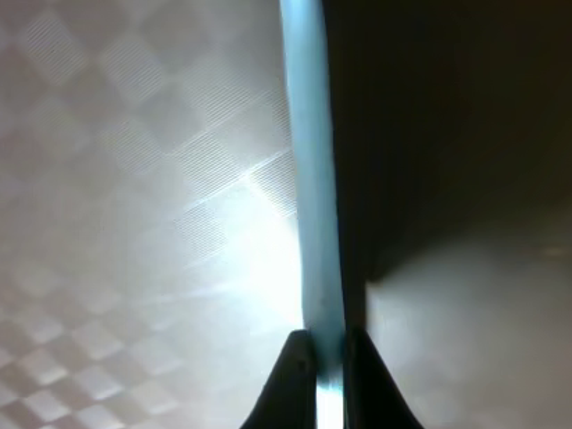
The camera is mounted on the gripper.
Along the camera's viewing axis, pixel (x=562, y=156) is 8.4cm out.
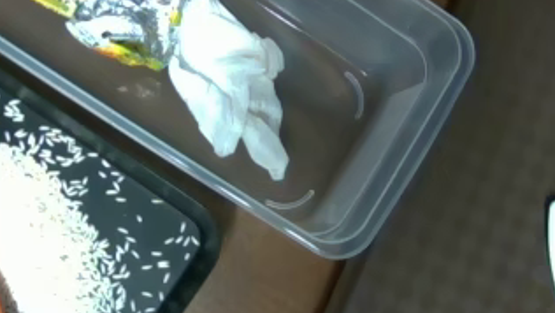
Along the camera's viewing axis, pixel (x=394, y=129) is 32.3cm out.
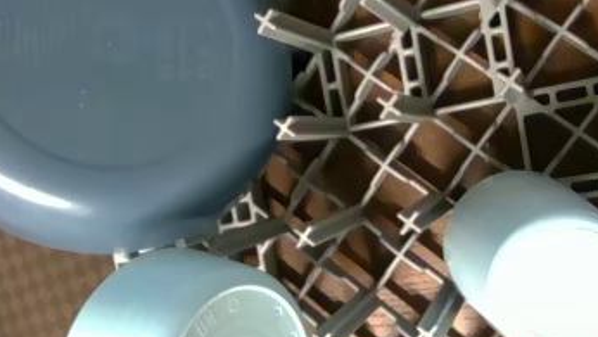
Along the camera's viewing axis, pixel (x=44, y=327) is 47.3cm out.
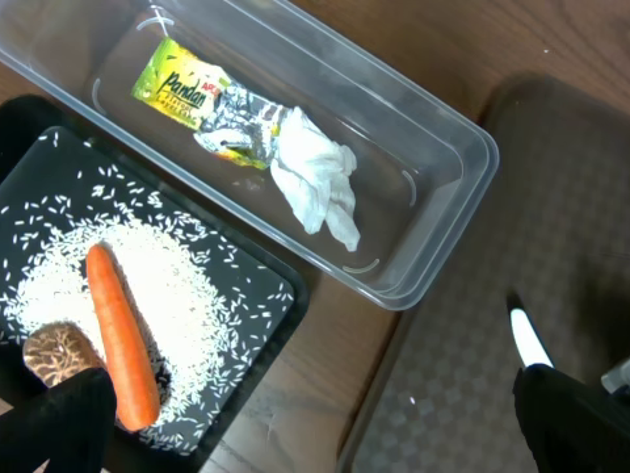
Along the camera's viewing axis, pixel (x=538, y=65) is 38.8cm out.
